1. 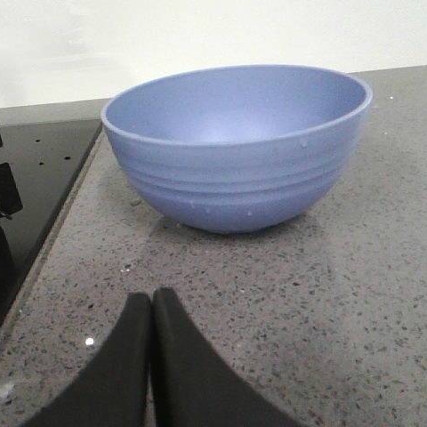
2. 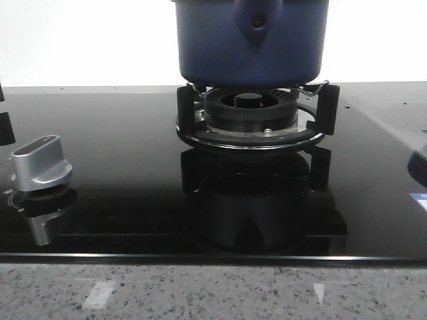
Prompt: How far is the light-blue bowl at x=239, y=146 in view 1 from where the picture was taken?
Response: 18.8cm

